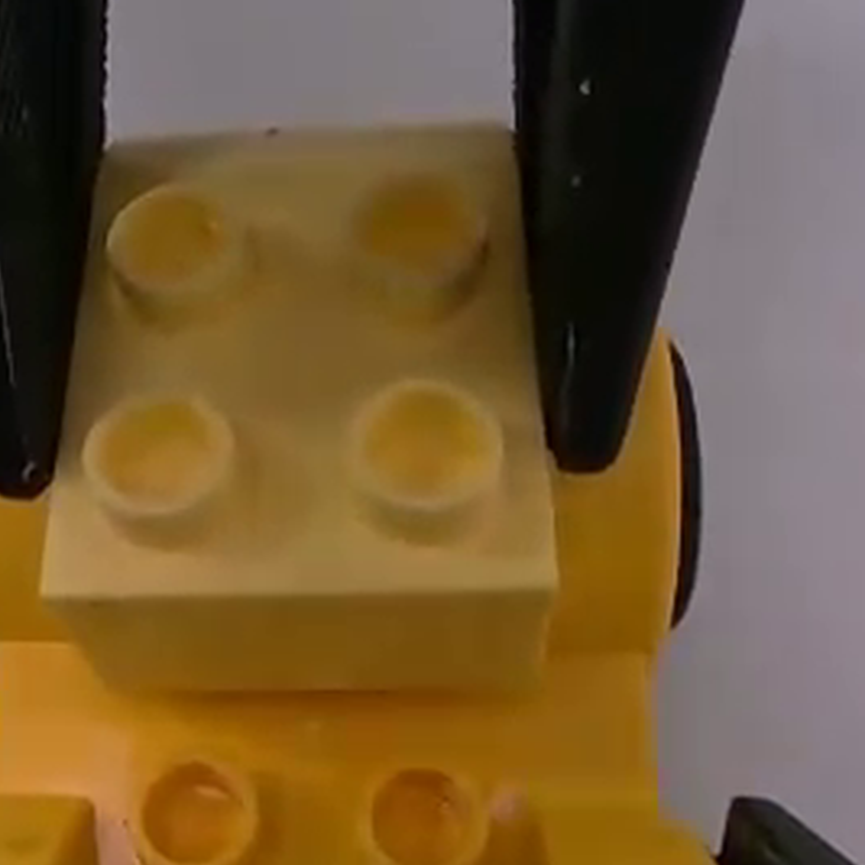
Operator: More than 6 centimetres wide: is that true of the pale block near 296,422? (Y/N)
Robot: N
Operator: What is the distance between the camera and the pale block near 296,422 in centimeters?
Robot: 8.9 centimetres
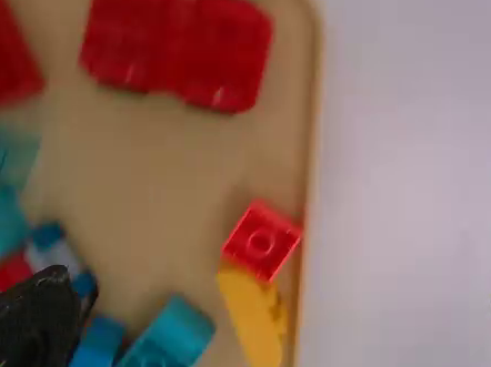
Operator: More than 5.9 centimetres wide: is that true of the small red block near 262,241? (Y/N)
Robot: N
Operator: What is the distance between the camera and the small red block near 262,241 in centimeters?
Robot: 23.1 centimetres
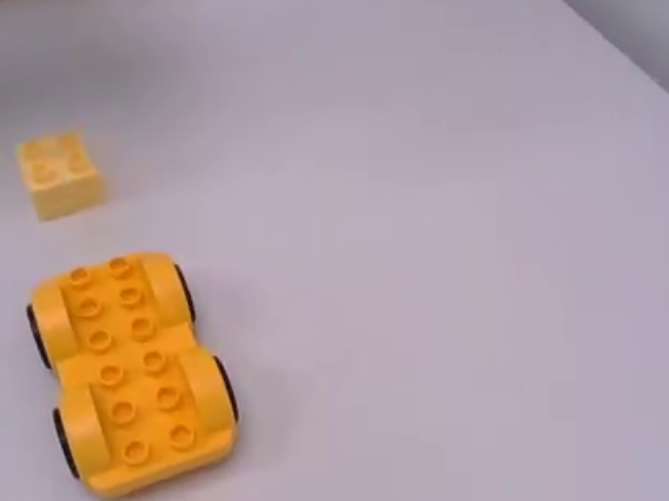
Operator: More than 13 centimetres wide: is that true of the chassis near 134,374? (Y/N)
Robot: N
Operator: What is the distance between the camera and the chassis near 134,374 in centimeters?
Robot: 23.3 centimetres
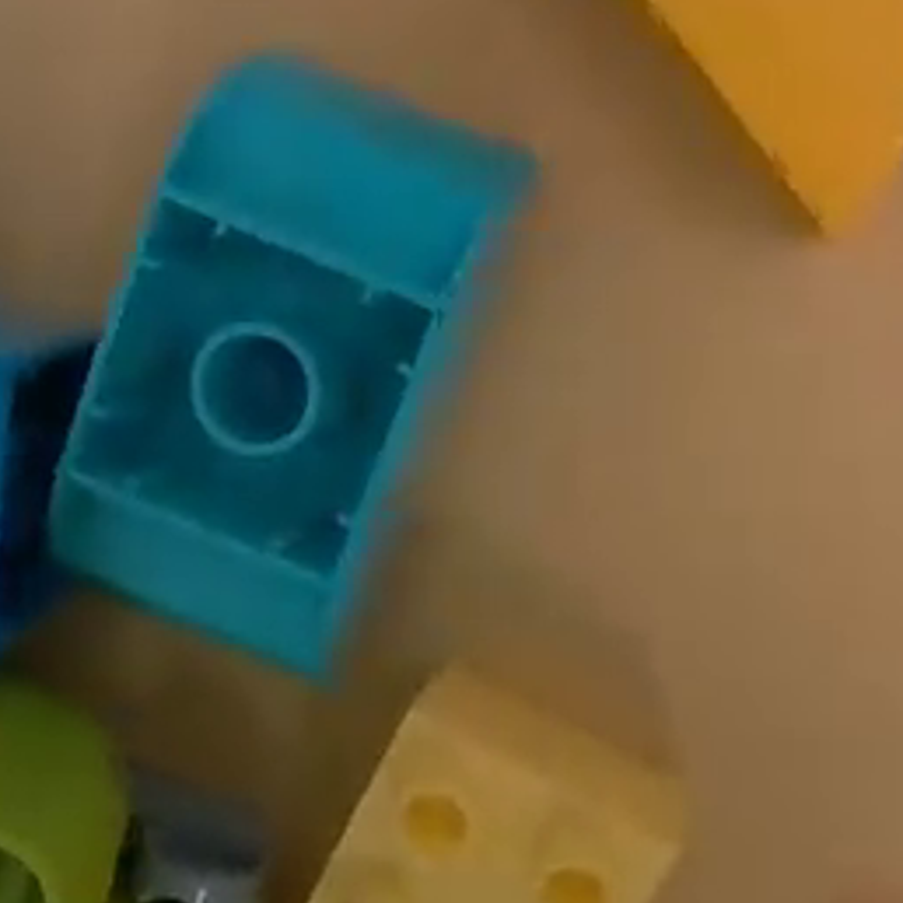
Operator: More than 1 centimetre wide: is that true of the teal block near 278,334? (Y/N)
Robot: Y
Operator: What is the distance between the camera and the pale block near 477,901 in centimeters?
Robot: 14.5 centimetres
